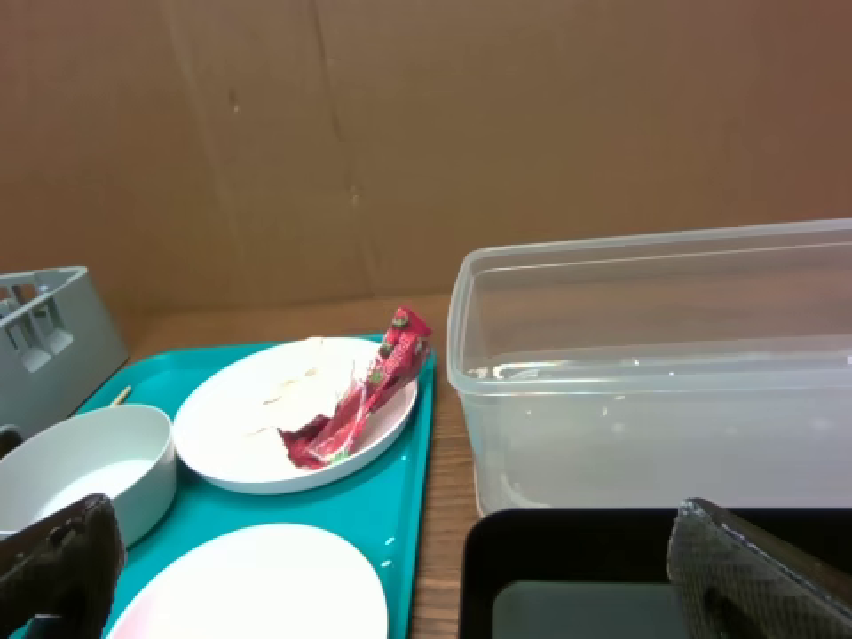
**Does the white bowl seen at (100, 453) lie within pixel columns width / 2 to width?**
No.

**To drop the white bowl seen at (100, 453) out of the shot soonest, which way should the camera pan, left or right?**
Right.

